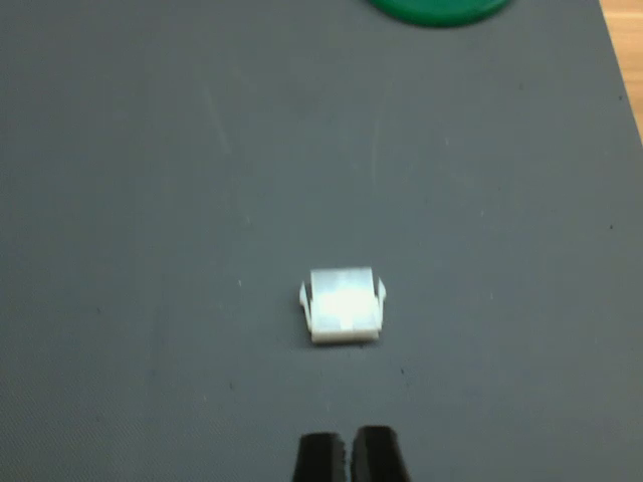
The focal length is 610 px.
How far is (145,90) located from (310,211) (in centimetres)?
9.7

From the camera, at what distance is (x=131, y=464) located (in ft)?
0.665

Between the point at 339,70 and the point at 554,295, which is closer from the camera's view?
the point at 554,295

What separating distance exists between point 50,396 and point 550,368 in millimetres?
176

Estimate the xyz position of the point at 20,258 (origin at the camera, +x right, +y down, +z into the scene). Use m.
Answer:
(-0.116, 0.006, 0.236)

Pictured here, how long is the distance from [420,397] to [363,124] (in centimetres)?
12.2

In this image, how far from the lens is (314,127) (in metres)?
0.270

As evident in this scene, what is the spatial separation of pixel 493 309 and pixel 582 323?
33 millimetres

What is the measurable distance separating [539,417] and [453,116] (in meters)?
0.133

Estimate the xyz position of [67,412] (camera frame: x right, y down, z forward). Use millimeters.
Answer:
(-87, 58, 210)

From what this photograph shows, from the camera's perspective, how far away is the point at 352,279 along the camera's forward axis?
0.737 ft

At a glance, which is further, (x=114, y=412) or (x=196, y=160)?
(x=196, y=160)

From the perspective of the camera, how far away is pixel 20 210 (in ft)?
0.808

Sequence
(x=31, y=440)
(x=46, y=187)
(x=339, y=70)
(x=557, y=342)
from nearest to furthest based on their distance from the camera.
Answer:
(x=31, y=440) → (x=557, y=342) → (x=46, y=187) → (x=339, y=70)

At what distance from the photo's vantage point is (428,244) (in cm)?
24.4

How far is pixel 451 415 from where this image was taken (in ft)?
0.699

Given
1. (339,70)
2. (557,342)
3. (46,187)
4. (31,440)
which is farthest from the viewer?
(339,70)

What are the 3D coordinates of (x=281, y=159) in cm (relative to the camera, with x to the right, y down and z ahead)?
(-1.8, -3.6, 26.1)

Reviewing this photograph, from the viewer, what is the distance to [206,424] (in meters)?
0.209

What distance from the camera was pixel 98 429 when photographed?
0.682 ft

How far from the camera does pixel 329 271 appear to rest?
237 mm

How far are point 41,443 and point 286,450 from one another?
0.082 meters

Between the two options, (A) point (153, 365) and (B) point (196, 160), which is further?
(B) point (196, 160)
